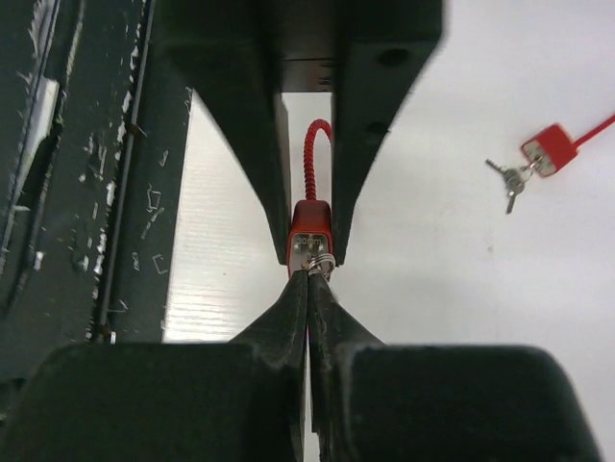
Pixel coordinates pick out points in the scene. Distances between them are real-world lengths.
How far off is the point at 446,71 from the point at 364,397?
349 millimetres

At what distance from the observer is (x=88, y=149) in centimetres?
25.9

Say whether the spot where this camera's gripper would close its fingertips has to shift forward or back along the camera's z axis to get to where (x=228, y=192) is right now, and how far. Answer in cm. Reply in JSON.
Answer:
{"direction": "forward", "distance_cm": 12.1}

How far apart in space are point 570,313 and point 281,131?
0.29 m

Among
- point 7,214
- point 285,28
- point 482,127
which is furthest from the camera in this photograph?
point 482,127

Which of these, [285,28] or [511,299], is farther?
[511,299]

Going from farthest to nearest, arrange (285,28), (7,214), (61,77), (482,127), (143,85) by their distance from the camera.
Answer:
(482,127) → (143,85) → (61,77) → (7,214) → (285,28)

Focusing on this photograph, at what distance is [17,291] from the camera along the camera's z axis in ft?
0.76

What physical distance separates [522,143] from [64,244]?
1.182 ft

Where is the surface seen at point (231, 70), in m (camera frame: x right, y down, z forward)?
(-0.019, -0.039, 0.090)

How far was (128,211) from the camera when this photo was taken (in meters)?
0.27

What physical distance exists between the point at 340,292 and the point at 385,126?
0.17 m

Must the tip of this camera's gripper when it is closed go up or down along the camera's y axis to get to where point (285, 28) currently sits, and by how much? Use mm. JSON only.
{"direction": "up", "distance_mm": 72}

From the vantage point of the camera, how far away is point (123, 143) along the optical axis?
266mm

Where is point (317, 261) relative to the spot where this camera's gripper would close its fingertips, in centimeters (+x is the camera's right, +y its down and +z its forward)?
(0.3, -0.8, 0.1)

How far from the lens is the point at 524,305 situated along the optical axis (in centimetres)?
28.8

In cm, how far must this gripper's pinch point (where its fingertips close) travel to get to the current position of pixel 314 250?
1.3

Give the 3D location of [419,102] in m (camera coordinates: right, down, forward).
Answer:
(0.090, -0.111, 0.312)

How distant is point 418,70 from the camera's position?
0.09 meters

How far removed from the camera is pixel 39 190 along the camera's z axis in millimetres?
249

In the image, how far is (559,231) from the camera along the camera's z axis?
1.006ft

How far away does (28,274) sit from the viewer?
9.30 inches

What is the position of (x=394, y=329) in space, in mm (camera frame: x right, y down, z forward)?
(60, 67, 268)

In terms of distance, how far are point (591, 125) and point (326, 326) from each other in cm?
37.1

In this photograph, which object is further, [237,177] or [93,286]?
[237,177]

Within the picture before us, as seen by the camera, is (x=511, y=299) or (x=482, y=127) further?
(x=482, y=127)

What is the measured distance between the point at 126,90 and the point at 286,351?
26.9cm
